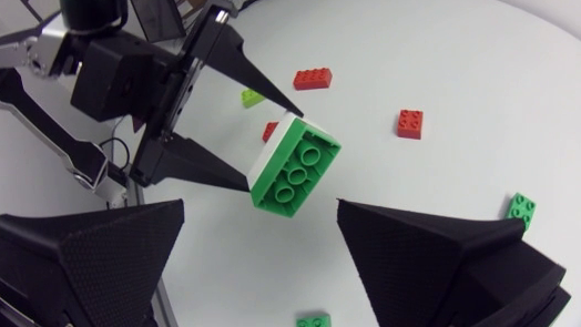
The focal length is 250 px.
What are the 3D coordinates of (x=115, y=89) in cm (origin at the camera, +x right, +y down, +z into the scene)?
(-9.6, -4.0, 11.1)

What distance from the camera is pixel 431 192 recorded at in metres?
0.255

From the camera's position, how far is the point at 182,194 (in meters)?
0.427

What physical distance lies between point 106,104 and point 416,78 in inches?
15.37

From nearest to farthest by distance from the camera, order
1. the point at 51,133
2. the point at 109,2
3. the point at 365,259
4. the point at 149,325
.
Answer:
the point at 365,259, the point at 109,2, the point at 149,325, the point at 51,133

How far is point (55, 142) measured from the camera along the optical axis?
0.317 m

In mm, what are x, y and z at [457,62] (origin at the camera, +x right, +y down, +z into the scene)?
(275, -152, 318)

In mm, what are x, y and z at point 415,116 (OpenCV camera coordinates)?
(159, -55, 288)

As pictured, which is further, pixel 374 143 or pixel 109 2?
pixel 374 143

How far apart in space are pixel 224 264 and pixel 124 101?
257 millimetres

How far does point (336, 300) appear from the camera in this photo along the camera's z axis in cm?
23.8

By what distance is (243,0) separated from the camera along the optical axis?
0.948m

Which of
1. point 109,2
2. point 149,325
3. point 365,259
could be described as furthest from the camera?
point 149,325

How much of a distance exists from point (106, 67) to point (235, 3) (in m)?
1.111

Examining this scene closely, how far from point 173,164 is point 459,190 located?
0.940ft

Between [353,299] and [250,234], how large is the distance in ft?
0.526

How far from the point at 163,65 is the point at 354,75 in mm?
333

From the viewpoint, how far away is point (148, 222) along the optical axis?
0.074 metres

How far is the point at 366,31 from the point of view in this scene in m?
0.452

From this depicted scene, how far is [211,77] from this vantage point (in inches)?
24.94

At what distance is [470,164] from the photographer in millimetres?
245

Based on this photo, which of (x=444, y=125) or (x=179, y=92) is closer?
(x=179, y=92)

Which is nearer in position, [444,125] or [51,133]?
[444,125]
